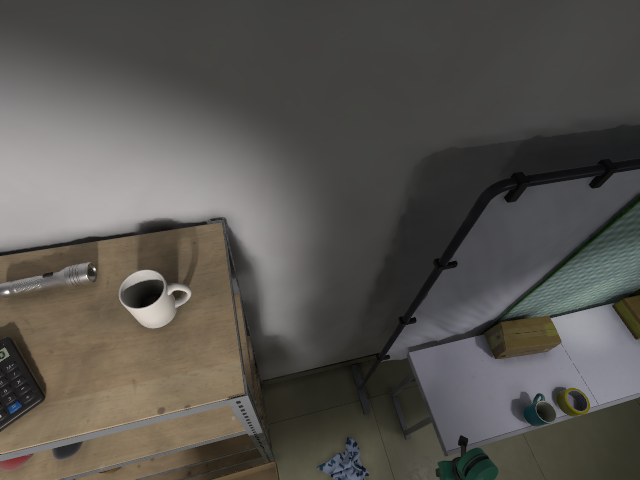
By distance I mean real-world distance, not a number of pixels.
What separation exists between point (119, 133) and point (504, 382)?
5.375ft

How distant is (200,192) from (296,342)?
43.96 inches

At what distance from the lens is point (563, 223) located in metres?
0.994

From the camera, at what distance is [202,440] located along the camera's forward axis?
0.949 meters

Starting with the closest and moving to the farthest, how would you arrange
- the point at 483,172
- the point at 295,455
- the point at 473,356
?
the point at 483,172 → the point at 473,356 → the point at 295,455

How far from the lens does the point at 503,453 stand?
208.0cm

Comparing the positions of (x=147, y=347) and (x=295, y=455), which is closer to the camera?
(x=147, y=347)

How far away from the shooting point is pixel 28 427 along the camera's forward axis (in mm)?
616

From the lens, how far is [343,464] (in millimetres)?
1961

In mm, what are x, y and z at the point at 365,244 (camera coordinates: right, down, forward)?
(141, 14, 1161)

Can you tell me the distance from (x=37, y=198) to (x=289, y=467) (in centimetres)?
183.2

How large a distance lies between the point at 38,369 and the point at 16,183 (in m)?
0.334

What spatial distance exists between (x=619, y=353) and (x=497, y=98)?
5.008 feet

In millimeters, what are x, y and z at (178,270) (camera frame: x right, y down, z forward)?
(-300, 65, 797)

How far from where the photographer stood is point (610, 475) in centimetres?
205.4

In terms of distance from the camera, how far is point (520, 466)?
2.049 metres

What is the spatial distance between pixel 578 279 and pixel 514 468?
1248mm

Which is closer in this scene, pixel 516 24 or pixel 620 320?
pixel 516 24

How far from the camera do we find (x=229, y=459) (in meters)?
1.570

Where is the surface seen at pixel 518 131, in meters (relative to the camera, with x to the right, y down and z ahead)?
(0.475, -0.260, 0.900)

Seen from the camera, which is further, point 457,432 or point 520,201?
point 457,432

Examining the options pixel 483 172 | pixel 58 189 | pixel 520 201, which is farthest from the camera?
pixel 483 172

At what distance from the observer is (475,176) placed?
1008 mm
